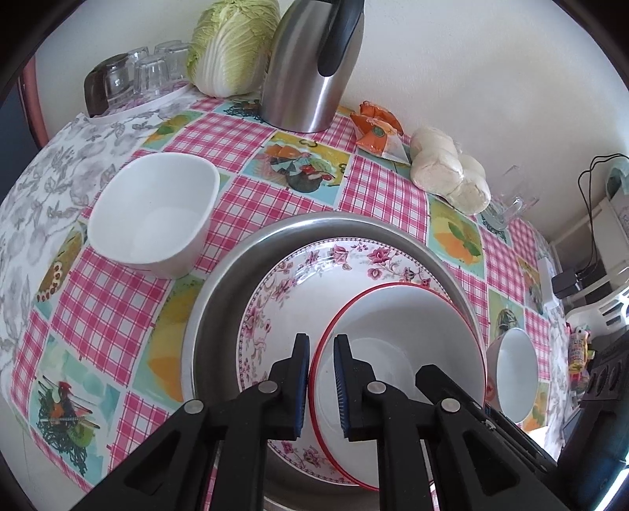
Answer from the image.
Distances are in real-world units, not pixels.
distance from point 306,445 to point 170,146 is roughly 0.363 m
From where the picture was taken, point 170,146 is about 0.245 m away.
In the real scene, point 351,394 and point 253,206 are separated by 0.216 m, point to point.
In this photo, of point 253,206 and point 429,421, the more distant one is point 253,206.
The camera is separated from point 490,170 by 0.443 m.
